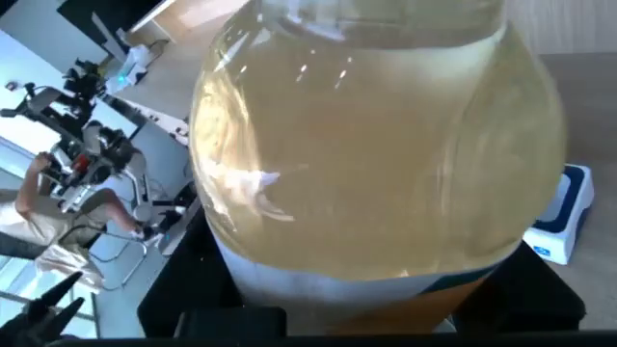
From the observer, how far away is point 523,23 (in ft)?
1.566

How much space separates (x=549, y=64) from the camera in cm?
49.8
